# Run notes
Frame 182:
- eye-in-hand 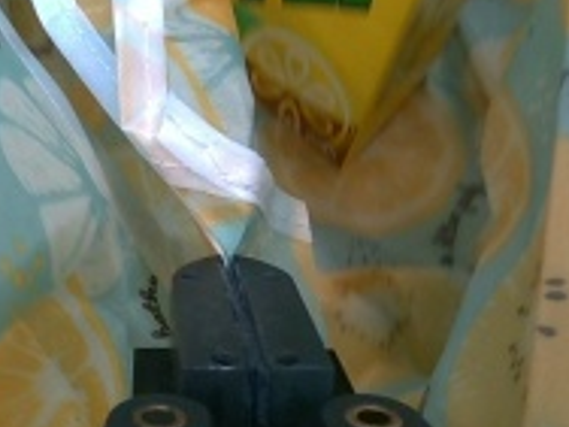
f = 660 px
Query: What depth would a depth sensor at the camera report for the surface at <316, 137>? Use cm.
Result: 18.0
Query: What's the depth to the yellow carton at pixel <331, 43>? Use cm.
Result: 15.3
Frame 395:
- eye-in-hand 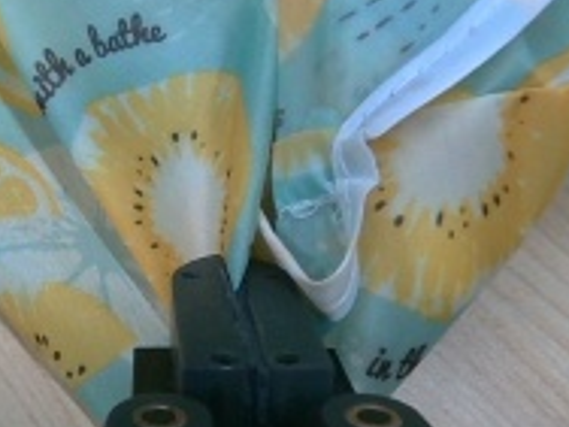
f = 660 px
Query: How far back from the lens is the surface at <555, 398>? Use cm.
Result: 12.4
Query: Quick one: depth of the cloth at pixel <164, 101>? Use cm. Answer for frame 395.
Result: 10.6
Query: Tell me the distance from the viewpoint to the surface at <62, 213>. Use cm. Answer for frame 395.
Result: 10.4
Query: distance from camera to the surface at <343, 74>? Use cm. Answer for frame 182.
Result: 15.7
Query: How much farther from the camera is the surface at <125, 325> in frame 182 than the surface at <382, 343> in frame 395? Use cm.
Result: 2.1
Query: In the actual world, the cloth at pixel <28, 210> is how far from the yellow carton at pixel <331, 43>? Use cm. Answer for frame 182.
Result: 8.1
